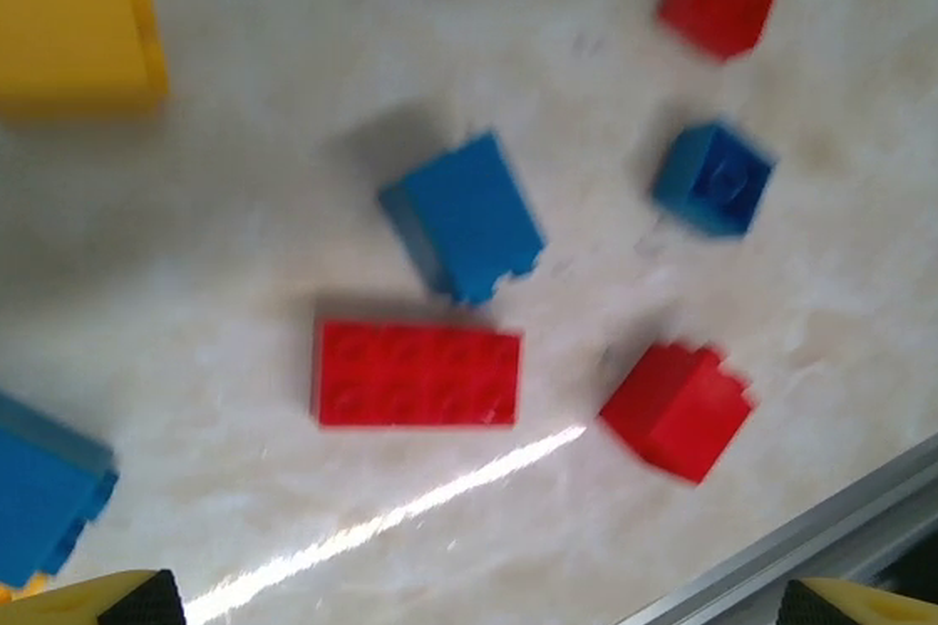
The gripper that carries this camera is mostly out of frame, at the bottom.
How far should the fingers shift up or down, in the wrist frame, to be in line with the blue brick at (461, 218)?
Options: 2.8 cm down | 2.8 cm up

2.8 cm up

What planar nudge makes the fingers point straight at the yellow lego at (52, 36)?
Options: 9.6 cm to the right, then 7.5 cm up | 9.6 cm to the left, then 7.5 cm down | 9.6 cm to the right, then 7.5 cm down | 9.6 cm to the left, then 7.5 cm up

9.6 cm to the left, then 7.5 cm up

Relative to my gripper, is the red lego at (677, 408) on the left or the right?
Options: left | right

right

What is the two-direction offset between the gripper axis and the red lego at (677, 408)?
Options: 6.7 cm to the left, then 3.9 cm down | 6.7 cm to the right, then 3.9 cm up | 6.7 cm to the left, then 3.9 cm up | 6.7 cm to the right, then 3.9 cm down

6.7 cm to the right, then 3.9 cm down

